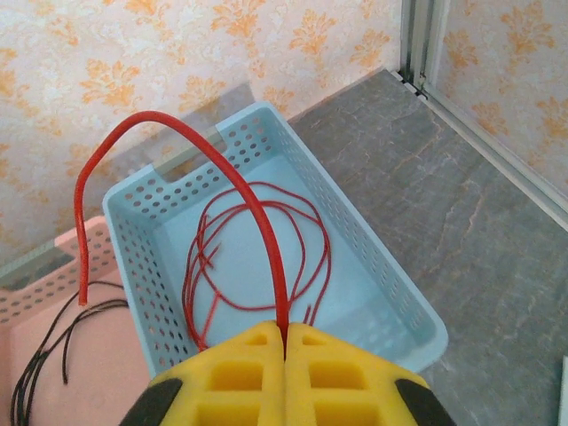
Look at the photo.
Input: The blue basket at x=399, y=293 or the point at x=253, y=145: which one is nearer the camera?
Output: The blue basket at x=399, y=293
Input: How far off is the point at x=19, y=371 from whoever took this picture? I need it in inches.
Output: 15.2 in
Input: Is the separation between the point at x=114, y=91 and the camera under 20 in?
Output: Yes
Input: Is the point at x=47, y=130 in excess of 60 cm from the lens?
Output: No
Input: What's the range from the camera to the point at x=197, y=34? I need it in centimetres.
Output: 33.3 cm
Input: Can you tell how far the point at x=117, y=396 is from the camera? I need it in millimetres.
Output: 349 mm
